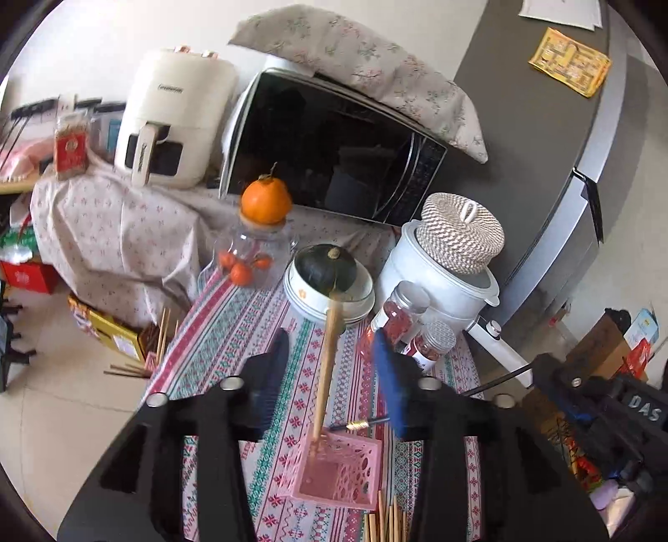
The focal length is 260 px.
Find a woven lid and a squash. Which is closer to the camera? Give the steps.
Woven lid: pixel (460, 234), depth ≈ 34.8 cm
Squash: pixel (328, 268), depth ≈ 42.4 cm
Depths: 34.8 < 42.4
Answer: woven lid
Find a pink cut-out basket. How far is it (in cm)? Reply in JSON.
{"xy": [355, 475], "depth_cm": 20.8}
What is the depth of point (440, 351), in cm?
35.4
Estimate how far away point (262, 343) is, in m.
0.373
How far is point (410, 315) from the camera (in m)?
0.371
